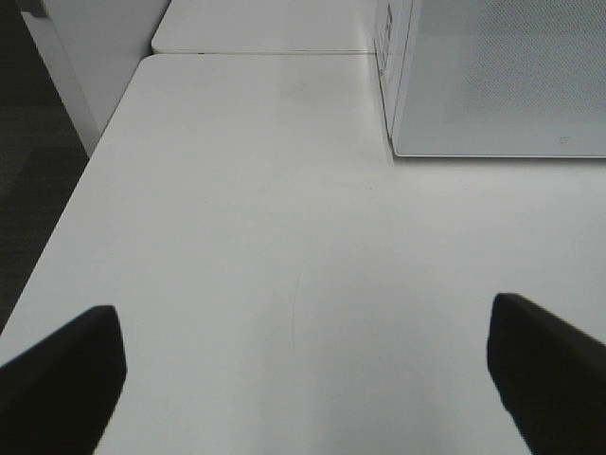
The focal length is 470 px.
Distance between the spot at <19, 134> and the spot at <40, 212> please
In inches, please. roughly 17.8 in
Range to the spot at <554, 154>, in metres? I'd estimate 0.513 m.
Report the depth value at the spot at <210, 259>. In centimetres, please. Depth: 45.0 cm.
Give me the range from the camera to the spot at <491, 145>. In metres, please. The spot at <491, 145> sits about 0.505 m away.
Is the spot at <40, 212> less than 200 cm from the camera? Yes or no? Yes
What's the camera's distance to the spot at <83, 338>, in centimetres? 10.1 cm or so.
